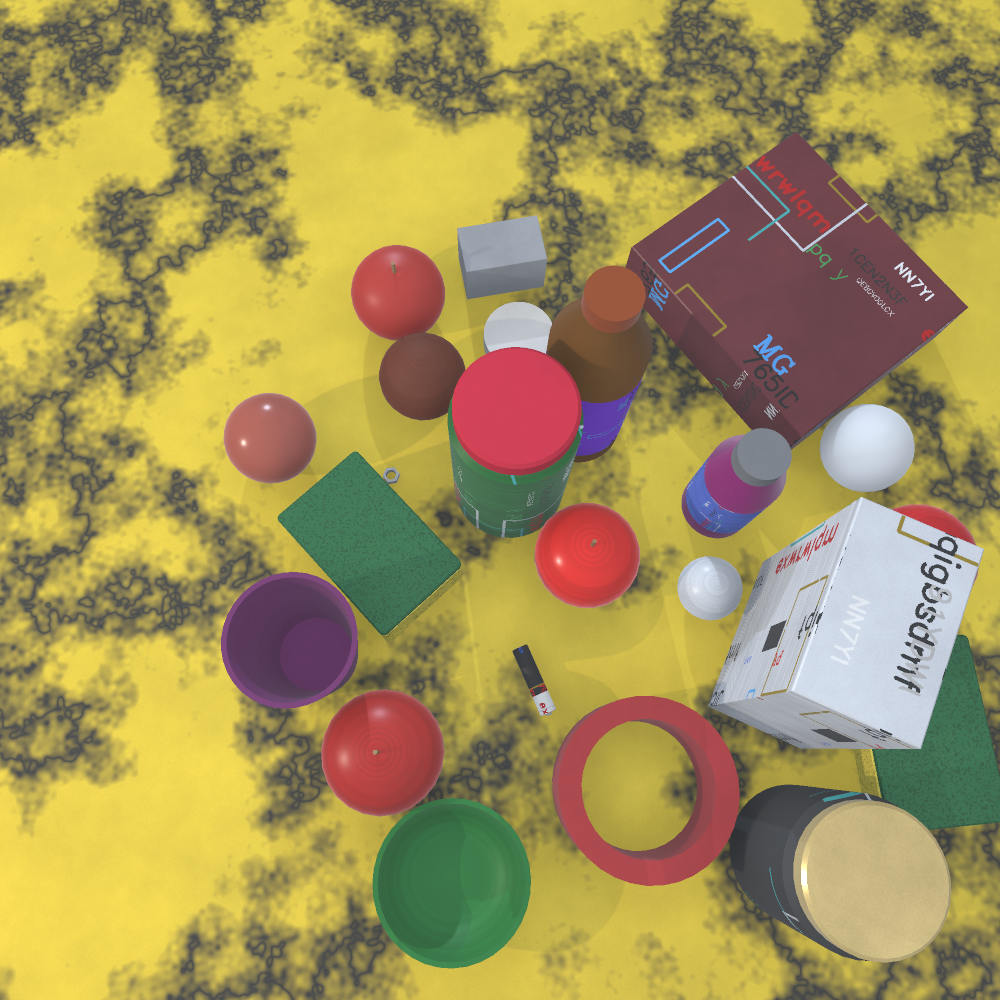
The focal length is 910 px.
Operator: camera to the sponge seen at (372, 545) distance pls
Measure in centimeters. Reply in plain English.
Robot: From where the picture was taken, the sponge seen at (372, 545) is about 55.4 centimetres away.
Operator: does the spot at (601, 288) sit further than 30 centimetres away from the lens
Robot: yes
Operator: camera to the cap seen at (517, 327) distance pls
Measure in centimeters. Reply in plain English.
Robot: The depth at the cap seen at (517, 327) is 62.0 centimetres.
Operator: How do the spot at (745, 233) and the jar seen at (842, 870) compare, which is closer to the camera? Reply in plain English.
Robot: Of the two, the spot at (745, 233) and the jar seen at (842, 870), the one nearest the camera is the jar seen at (842, 870).
